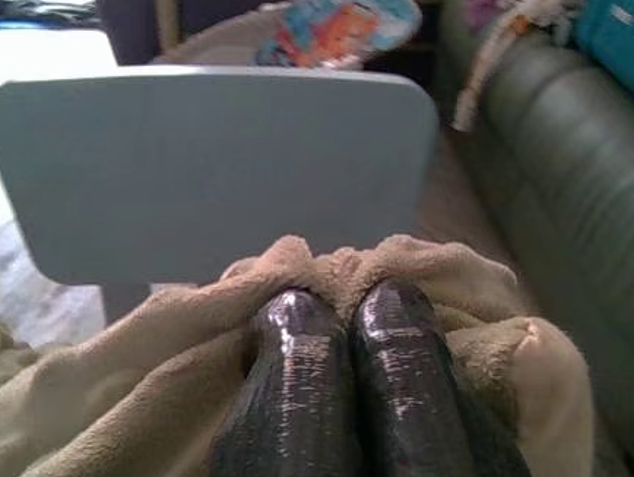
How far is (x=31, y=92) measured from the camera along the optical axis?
0.46 m

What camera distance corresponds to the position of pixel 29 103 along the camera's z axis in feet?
1.52

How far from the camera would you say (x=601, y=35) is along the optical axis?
103.0 cm

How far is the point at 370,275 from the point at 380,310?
20 mm

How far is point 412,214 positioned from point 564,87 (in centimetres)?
63.7

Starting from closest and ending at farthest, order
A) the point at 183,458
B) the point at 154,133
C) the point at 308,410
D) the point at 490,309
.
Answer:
the point at 308,410, the point at 183,458, the point at 490,309, the point at 154,133

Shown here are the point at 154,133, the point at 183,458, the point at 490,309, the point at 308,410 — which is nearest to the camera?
the point at 308,410

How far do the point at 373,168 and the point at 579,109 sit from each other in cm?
61.3

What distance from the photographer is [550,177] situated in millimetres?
1014

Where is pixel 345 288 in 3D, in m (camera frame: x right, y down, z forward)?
(0.005, 0.009, 0.103)

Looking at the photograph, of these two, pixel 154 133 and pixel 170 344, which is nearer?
pixel 170 344

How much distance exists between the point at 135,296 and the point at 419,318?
1.705 feet

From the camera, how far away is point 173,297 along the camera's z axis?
110 mm

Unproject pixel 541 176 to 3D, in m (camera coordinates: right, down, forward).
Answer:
(0.381, -0.105, 1.042)

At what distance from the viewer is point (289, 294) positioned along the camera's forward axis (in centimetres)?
9.6

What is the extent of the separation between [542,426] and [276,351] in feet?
0.14

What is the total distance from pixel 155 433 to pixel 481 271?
0.07m

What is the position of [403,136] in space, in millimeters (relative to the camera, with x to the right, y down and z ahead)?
(74, -86, 520)

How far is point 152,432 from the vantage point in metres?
0.09

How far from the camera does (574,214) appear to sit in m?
0.94

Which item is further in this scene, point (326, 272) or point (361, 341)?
point (326, 272)

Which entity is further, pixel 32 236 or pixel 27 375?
pixel 32 236

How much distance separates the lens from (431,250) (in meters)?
0.12
